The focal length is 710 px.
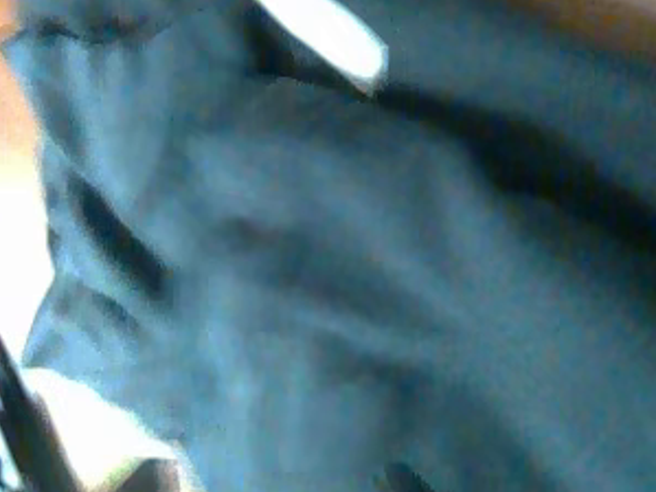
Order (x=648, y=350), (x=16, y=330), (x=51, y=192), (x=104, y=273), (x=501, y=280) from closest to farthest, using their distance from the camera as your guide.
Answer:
1. (x=648, y=350)
2. (x=501, y=280)
3. (x=104, y=273)
4. (x=51, y=192)
5. (x=16, y=330)

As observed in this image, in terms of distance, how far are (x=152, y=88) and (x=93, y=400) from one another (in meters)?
0.232

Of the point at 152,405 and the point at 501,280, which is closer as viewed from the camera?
the point at 501,280

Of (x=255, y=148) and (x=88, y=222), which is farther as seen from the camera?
(x=88, y=222)

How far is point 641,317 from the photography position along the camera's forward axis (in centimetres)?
12.7

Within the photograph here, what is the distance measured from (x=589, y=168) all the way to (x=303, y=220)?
0.235ft

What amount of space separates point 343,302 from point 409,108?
5.0cm

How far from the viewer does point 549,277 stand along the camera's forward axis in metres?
0.139

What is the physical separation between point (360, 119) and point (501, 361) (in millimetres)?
64

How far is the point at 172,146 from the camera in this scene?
0.766ft

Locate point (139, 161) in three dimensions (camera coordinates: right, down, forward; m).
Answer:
(-0.069, -0.031, 0.256)

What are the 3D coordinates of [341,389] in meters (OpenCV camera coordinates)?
(0.003, 0.037, 0.185)

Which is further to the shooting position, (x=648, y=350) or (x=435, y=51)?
(x=435, y=51)

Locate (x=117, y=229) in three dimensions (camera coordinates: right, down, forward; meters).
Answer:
(-0.088, -0.007, 0.292)

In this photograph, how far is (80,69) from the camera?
0.282m

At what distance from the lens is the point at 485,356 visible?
0.501ft

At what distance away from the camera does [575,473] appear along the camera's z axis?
0.138m

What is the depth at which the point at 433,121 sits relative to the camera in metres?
0.164

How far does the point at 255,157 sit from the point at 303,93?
21mm

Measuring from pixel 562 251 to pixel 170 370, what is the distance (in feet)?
0.632

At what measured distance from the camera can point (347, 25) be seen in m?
0.179

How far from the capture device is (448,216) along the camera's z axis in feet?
0.501

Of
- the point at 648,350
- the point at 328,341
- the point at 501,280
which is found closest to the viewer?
the point at 648,350
